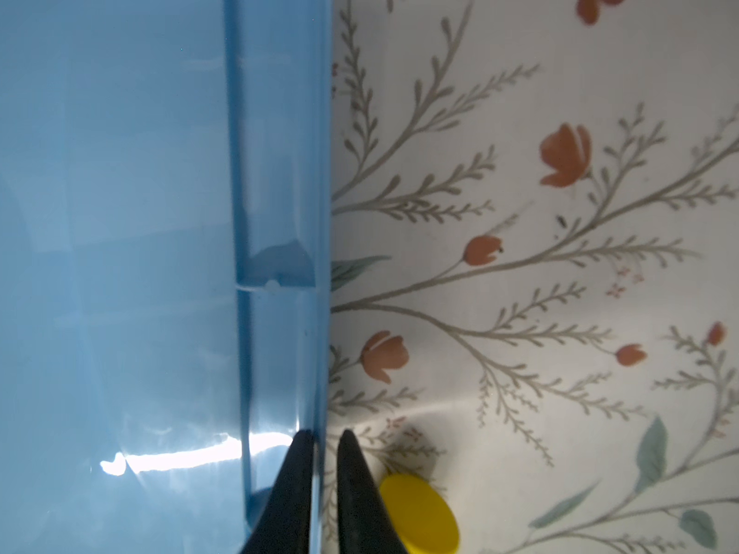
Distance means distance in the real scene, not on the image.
Operator: Compute the norm of the vector from point 207,476 to point 462,522. Roughly is fine.
Robot: Approximately 4in
Operator: Looking at this photo, what's the depth of point 207,476? Roughly is fine.
Robot: Approximately 4in
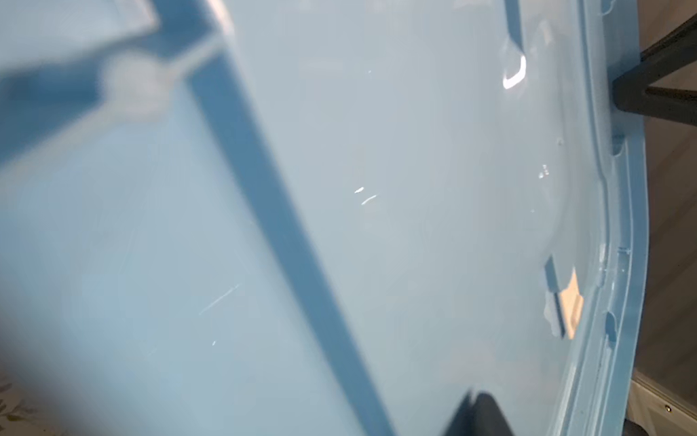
Operator: Compute the norm of the vector from point 687,211 to point 678,193. Roughly is fine.
Robot: Approximately 1in
Operator: Looking at this photo, what's the depth of point 670,426? Roughly is fine.
Robot: Approximately 24in
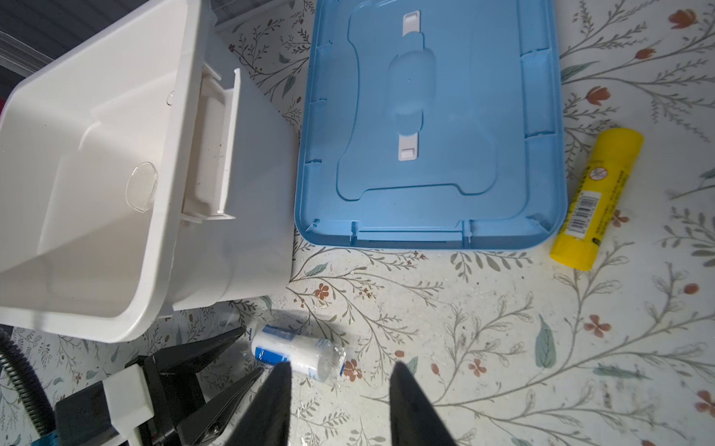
Operator: Compute the norm of the vector from point 10,267 to point 239,15. Roughly is fine.
Robot: Approximately 18in
Operator: Looking at this photo, what's the depth of point 364,366? Roughly is fine.
Robot: Approximately 10in
